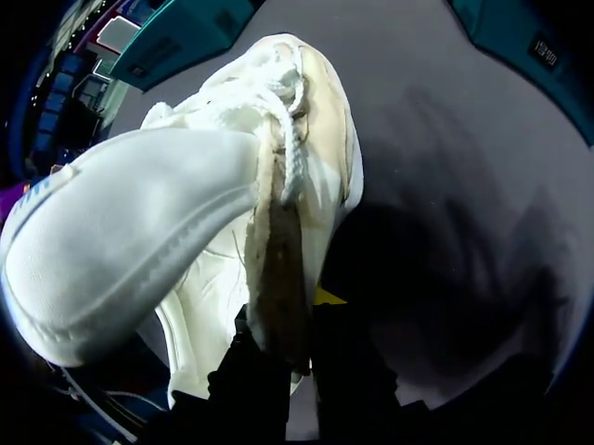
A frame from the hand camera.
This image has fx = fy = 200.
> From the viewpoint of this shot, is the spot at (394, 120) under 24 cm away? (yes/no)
yes
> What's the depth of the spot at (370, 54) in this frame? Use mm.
That's 146 mm.
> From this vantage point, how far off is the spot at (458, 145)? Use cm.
Depth: 11.8 cm.
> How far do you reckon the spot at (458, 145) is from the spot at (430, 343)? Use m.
Roughly 0.171 m.
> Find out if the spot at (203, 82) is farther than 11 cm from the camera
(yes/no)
yes
